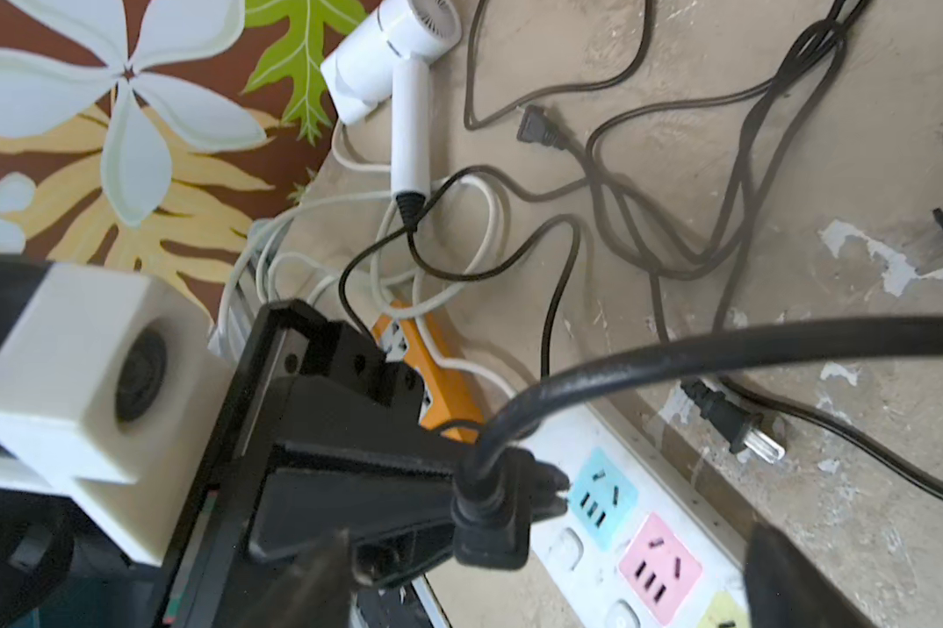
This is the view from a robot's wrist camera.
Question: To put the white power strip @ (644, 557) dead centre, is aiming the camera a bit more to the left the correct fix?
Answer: no

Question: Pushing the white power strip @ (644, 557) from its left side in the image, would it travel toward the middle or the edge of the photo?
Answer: the edge

